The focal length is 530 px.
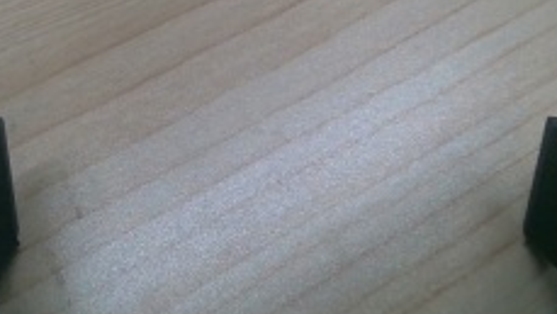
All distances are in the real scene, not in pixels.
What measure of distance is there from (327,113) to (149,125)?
36 mm

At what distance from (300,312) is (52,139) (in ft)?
0.190

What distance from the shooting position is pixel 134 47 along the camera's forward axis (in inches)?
4.38

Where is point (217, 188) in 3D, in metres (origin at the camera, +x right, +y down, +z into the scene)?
(-0.012, 0.006, 0.102)

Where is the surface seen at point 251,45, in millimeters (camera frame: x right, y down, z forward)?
(-6, -25, 114)

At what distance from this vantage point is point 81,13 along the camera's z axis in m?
0.113

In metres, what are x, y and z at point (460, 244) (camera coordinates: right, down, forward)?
(0.033, 0.016, 0.103)

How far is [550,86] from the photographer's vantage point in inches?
4.64

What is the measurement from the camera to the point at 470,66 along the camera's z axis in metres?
0.118

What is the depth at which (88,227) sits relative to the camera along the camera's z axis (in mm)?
97

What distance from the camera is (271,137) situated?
0.351 feet

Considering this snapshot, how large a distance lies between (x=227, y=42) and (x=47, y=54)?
0.039 m

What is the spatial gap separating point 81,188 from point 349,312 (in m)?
0.054

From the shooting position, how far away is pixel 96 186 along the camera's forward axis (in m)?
0.100

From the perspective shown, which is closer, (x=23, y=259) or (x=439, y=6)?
(x=23, y=259)

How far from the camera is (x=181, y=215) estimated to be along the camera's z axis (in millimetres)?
100

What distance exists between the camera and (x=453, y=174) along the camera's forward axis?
108mm

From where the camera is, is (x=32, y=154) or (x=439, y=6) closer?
(x=32, y=154)

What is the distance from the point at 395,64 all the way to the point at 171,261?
62mm
